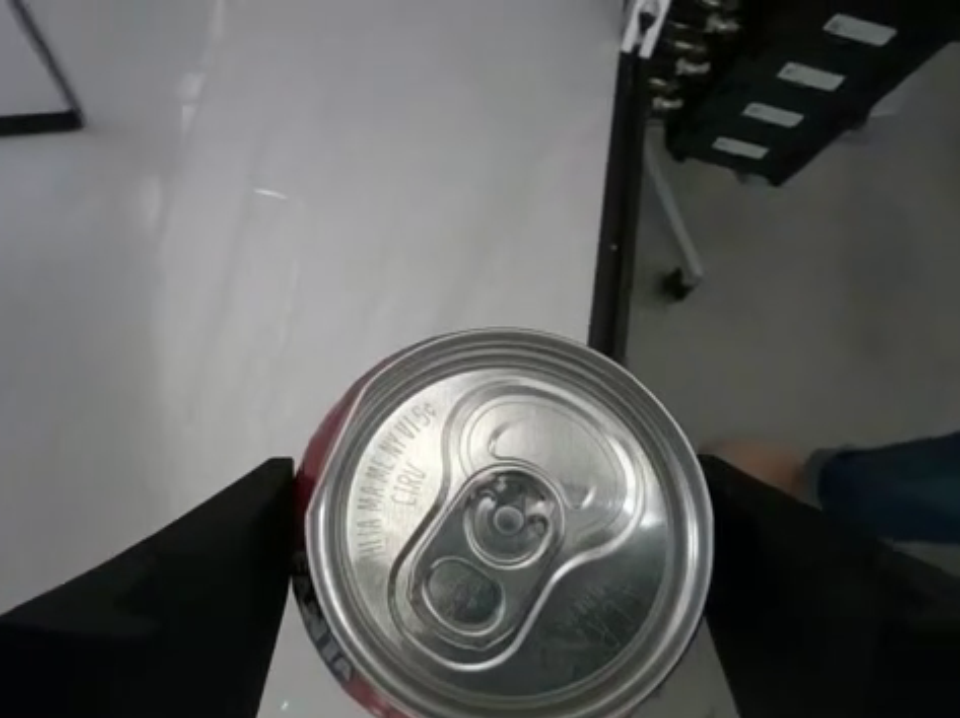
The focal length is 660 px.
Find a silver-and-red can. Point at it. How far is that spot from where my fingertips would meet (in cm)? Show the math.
Where the fingertips would meet: at (473, 486), depth ~ 11.0 cm
Silver-and-red can: at (502, 566), depth ~ 8.7 cm
Forward = object depth - fingertip depth = 8.7 - 11.0 = -2.3 cm
Right of the fingertips ~ 0.2 cm
Down from the fingertips ~ 0.7 cm
Total distance = sqrt(forward**2 + right**2 + down**2) = sqrt((-2.3)**2 + 0.2**2 + 0.7**2) = 2.4 cm
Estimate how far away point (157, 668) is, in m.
0.059
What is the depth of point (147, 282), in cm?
30.5
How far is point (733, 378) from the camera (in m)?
1.260
